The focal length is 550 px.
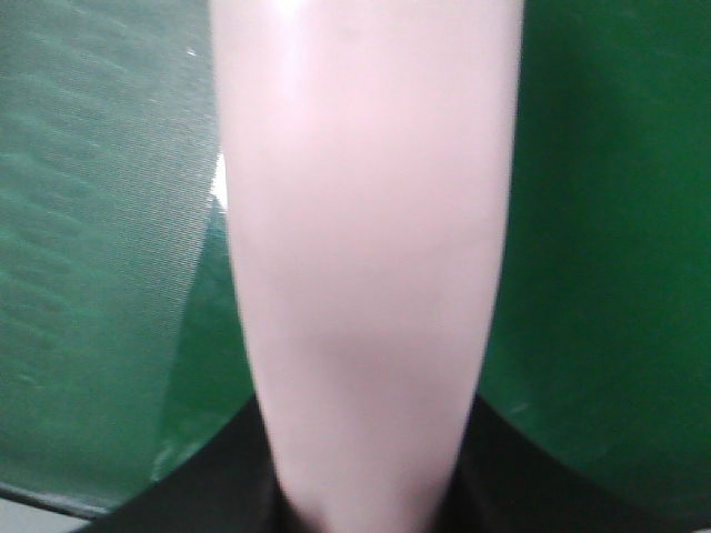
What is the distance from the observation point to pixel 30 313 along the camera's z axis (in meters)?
0.28

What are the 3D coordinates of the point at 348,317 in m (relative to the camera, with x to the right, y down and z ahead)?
(-0.001, 0.009, 0.073)

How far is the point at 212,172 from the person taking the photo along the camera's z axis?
26.2 cm

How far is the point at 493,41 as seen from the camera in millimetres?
68

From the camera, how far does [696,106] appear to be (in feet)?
0.84

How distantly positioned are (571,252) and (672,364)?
7.0cm

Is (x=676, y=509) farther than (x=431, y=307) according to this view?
Yes

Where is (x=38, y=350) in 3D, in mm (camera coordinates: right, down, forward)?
(-160, 51, 276)

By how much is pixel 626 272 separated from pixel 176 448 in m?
0.23

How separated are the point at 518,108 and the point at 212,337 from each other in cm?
17.9

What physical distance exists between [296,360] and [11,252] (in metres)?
0.26

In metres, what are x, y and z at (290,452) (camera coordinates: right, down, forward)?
(-0.009, 0.029, 0.078)

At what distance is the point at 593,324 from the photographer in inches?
10.26

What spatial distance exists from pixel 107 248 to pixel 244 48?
23.5 centimetres

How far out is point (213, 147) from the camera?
25.4 centimetres

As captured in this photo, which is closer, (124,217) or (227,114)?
(227,114)

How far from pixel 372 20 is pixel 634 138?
23.5cm

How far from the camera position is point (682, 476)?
10.29 inches

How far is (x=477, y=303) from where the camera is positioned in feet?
0.26

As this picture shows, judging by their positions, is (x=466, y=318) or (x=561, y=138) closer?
(x=466, y=318)

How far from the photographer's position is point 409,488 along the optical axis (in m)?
0.08
